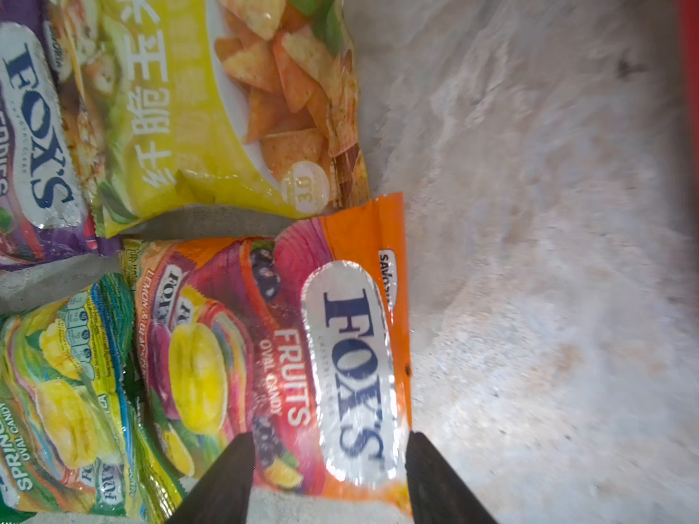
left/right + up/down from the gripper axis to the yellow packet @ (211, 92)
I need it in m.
0.04 meters left, then 0.10 meters up
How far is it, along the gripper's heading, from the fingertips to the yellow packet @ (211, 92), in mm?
66 millimeters
